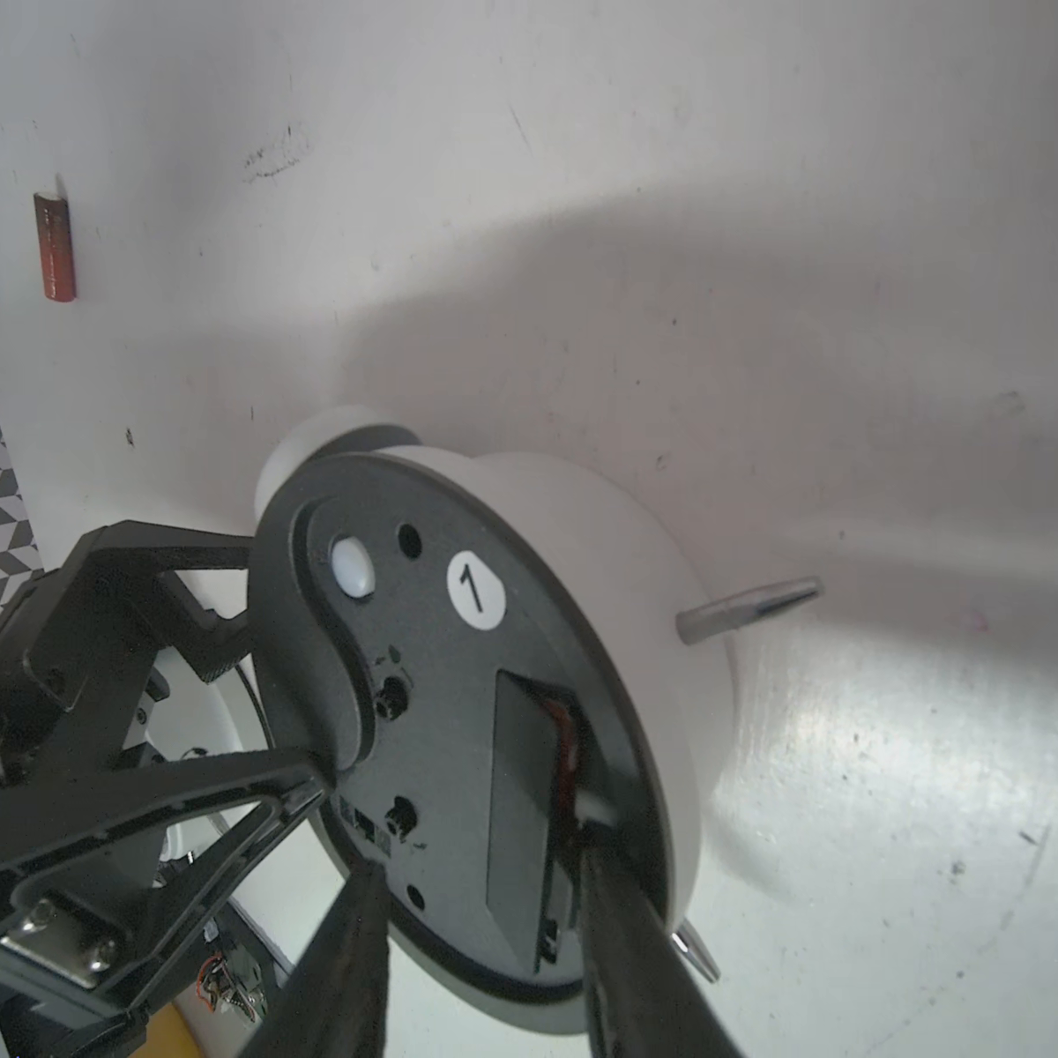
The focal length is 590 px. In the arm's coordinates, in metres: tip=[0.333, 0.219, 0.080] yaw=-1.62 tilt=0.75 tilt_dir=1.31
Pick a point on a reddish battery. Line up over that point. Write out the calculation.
Reddish battery: pixel (567, 746)
Spot straight below the gripper: (506, 834)
Offset right in the picture: about 0.010 m
Offset up in the picture: about 0.023 m
Picture right, in the arm's axes = (cos(yaw), sin(yaw)) = (cos(-1.62), sin(-1.62)) = (-0.049, -0.999)
Picture up, in the arm's axes = (-sin(yaw), cos(yaw)) = (0.999, -0.049)
Move = offset right * picture right + offset up * picture up = 0.010 * (-0.049, -0.999) + 0.023 * (0.999, -0.049) = (0.022, -0.011) m
Goal = tip + move = (0.333, 0.219) + (0.022, -0.011) = (0.355, 0.208) m
Distance to move = sqrt(0.022^2 + (-0.011)^2) = 0.025 m
Already lined up (within 0.02 m)? 0.025 >= 0.02, so no
